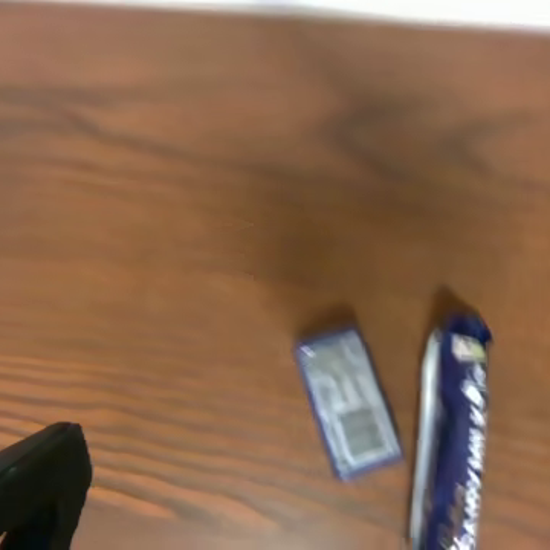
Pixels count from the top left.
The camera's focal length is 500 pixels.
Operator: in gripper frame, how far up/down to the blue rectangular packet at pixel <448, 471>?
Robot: down: 134 mm
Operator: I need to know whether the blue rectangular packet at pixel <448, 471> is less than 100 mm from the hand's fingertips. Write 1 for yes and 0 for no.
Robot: 0
